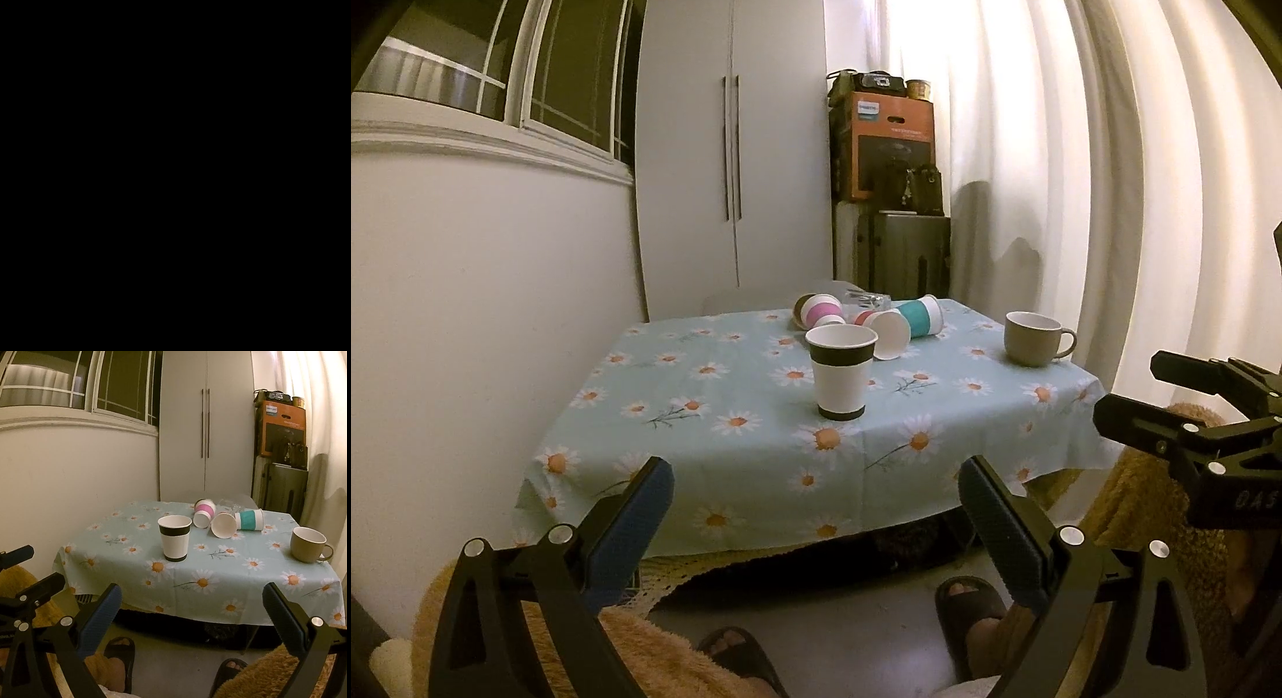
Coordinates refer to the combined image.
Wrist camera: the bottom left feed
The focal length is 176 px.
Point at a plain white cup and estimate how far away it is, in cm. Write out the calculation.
Position in the image: (224, 525)
Edges: (210, 525), (236, 525)
Size in pixels = 236 - 210 = 26 px
True size ~ 7.4 cm
Depth = focal length * true size / size in pixels = 176 * 7.4 / 26 = 50.1 cm
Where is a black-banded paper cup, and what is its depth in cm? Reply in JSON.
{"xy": [174, 538], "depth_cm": 36.6}
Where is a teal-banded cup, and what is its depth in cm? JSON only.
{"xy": [250, 519], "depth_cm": 52.7}
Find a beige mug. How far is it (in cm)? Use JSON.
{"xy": [309, 544], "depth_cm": 35.3}
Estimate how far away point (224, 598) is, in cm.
37.0
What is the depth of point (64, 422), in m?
0.549
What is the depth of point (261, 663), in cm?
14.3
